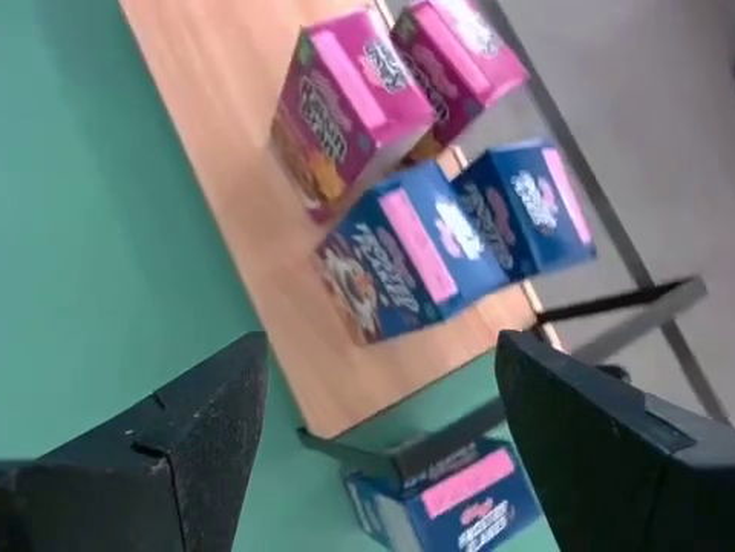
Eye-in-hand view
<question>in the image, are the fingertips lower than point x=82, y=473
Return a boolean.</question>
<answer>False.</answer>
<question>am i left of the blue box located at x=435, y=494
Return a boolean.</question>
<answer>True</answer>
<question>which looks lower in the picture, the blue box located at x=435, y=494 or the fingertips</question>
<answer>The blue box located at x=435, y=494.</answer>
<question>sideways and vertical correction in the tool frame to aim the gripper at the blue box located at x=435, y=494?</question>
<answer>Right by 3.3 centimetres, down by 14.2 centimetres.</answer>
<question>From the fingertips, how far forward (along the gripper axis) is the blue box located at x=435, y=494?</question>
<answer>About 10.8 centimetres.</answer>
